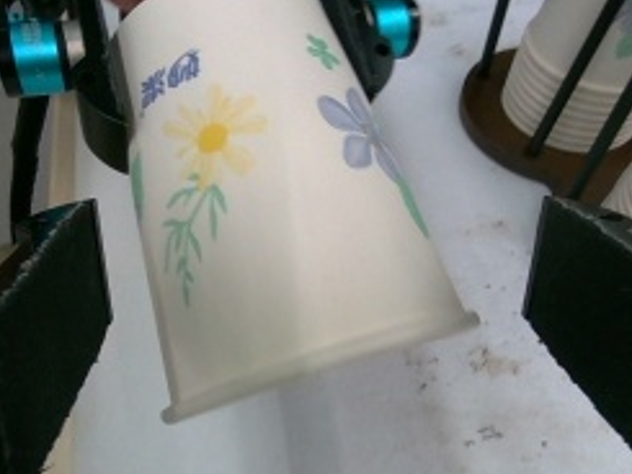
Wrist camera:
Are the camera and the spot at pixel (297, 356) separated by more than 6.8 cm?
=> Yes.
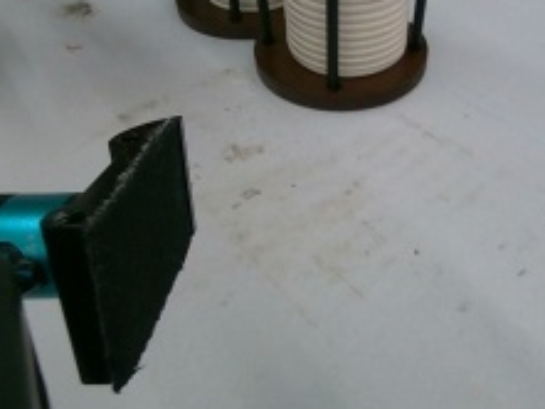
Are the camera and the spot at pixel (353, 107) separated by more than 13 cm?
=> Yes.
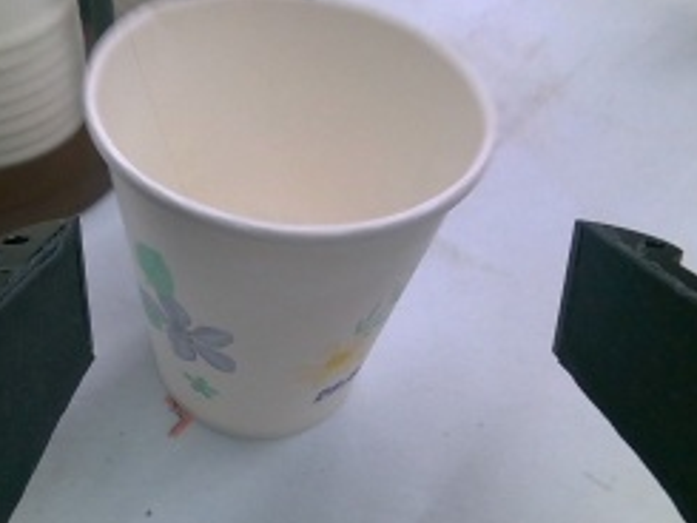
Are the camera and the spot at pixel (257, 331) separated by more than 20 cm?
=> No.
